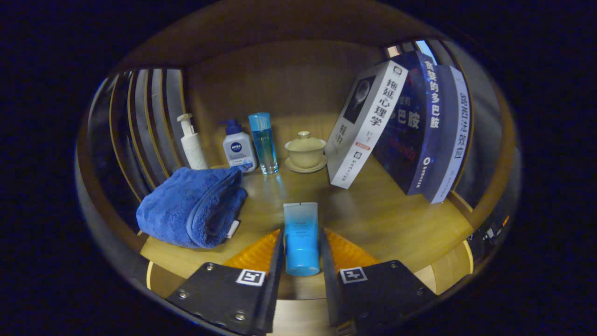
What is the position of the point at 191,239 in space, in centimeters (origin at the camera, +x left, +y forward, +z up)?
(11.9, 11.8, -8.0)

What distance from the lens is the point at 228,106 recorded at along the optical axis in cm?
30.3

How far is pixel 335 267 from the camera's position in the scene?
0.244 feet

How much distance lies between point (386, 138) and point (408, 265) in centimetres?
26.7

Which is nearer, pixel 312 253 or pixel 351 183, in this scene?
pixel 312 253

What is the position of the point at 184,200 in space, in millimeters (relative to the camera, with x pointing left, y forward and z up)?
(147, 147, -37)

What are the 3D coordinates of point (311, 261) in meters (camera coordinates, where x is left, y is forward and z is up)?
(-0.008, 0.110, -0.084)

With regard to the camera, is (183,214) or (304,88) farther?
(304,88)

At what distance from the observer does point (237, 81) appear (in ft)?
0.887

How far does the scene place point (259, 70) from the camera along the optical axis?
26.2cm

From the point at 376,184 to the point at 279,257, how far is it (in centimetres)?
22.2

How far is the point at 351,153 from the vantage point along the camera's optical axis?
0.702 ft

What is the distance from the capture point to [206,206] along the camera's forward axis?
144 mm

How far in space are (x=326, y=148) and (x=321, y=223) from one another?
0.237 meters

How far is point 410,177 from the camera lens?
200 millimetres

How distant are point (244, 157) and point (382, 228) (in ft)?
0.964

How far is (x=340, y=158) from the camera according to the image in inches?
9.42

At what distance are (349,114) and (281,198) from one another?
219mm

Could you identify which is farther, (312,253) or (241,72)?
(241,72)

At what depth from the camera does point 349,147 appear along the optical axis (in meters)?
0.214

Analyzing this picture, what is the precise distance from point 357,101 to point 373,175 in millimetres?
165

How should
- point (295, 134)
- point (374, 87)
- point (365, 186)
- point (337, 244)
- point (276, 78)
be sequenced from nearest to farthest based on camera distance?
point (337, 244) → point (374, 87) → point (365, 186) → point (276, 78) → point (295, 134)

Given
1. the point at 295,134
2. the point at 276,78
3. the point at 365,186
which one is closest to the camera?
the point at 365,186
